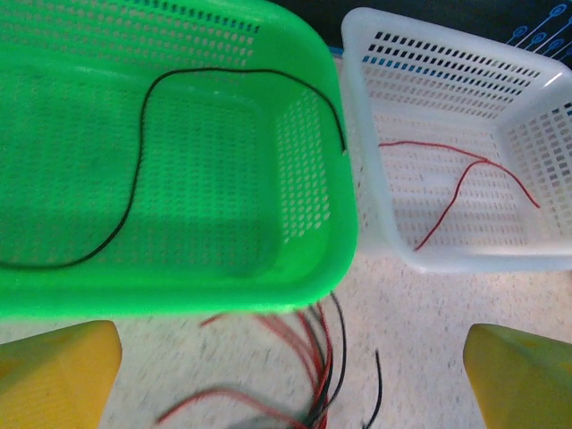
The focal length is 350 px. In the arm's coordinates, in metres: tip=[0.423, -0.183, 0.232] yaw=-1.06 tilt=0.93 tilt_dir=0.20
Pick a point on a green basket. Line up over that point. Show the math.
Green basket: pixel (241, 222)
Spot straight below the gripper: (191, 353)
Offset right in the image ≈ 0.033 m
Offset up in the image ≈ 0.114 m
Image right, in the arm's axes = (cos(yaw), sin(yaw)) = (cos(-1.06), sin(-1.06)) = (0.489, -0.872)
Image up, in the arm's axes = (-sin(yaw), cos(yaw)) = (0.872, 0.489)
Move = offset right · image right + offset up · image up = 0.033 · (0.489, -0.872) + 0.114 · (0.872, 0.489) = (0.116, 0.027) m
Goal = tip + move = (0.423, -0.183) + (0.116, 0.027) = (0.539, -0.156) m
Distance to move = √(0.116² + 0.027²) = 0.119 m
Lined up before moving (within 0.02 m)? 0.119 ≥ 0.02, so no
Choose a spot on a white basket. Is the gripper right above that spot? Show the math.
White basket: pixel (422, 80)
Spot straight below the gripper: (191, 353)
Offset right in the image ≈ 0.235 m
Offset up in the image ≈ 0.313 m
Image right, in the arm's axes = (cos(yaw), sin(yaw)) = (cos(-1.06), sin(-1.06)) = (0.489, -0.872)
Image up, in the arm's axes = (-sin(yaw), cos(yaw)) = (0.872, 0.489)
Move = offset right · image right + offset up · image up = 0.235 · (0.489, -0.872) + 0.313 · (0.872, 0.489) = (0.388, -0.052) m
Goal = tip + move = (0.423, -0.183) + (0.388, -0.052) = (0.811, -0.235) m
Distance to move = √(0.388² + (-0.052)²) = 0.391 m
Lined up (within 0.02 m)? 0.391 ≥ 0.02, so no
